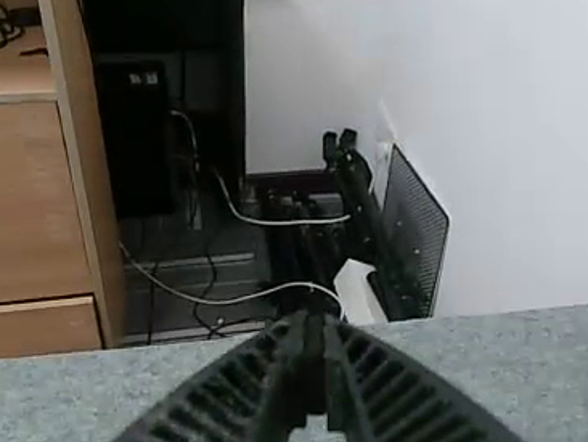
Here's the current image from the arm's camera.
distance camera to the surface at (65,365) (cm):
53.4
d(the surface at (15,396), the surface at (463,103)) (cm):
72.0
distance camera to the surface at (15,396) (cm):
51.7
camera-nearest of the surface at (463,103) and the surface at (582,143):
surface at (582,143)
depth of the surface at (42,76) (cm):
98.8
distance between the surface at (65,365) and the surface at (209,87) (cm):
93.5
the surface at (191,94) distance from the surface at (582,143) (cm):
85.0
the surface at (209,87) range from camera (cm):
140.0
